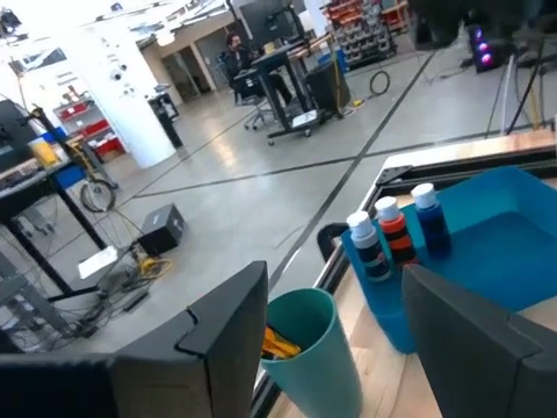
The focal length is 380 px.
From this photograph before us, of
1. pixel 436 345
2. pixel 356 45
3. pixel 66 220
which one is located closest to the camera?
pixel 436 345

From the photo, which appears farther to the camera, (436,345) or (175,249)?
(175,249)

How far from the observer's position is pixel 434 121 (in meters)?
3.17

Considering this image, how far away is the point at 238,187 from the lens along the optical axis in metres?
3.76

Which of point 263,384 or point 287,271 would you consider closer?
point 263,384

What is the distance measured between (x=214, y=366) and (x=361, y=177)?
287.0 cm

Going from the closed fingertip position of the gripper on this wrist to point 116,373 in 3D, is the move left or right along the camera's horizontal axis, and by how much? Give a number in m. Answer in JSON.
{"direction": "left", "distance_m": 0.032}

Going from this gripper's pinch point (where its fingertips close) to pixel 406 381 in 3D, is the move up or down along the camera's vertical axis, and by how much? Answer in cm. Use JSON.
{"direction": "down", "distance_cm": 15.2}

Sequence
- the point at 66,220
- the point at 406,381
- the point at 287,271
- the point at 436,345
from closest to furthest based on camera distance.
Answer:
the point at 436,345 < the point at 406,381 < the point at 287,271 < the point at 66,220

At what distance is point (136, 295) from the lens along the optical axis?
8.825 feet

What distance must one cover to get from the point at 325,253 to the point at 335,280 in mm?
98

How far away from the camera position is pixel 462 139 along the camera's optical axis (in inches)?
104.66

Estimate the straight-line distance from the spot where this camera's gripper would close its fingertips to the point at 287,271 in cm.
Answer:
209.2

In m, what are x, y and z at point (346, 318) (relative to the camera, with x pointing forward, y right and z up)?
(0.476, 0.088, -0.141)

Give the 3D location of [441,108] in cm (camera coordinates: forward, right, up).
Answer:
(336.1, 149.8, 92.2)

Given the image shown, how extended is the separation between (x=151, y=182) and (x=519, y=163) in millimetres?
5187

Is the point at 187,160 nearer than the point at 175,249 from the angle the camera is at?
No

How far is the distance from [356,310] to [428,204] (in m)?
0.16

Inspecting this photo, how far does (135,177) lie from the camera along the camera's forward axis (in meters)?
5.91

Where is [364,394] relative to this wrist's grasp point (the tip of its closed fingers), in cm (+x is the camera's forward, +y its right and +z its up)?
(26.5, 7.1, -16.8)

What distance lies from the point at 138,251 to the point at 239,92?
7.774ft

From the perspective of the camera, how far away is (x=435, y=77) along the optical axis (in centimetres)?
422.9

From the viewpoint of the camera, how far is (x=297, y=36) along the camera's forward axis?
4012 millimetres

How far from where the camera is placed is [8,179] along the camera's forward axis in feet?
9.02

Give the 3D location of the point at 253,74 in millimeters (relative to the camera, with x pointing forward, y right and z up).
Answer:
(4222, -271, 1493)

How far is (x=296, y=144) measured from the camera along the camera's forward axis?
417.5 cm

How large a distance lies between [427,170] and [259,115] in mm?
5107
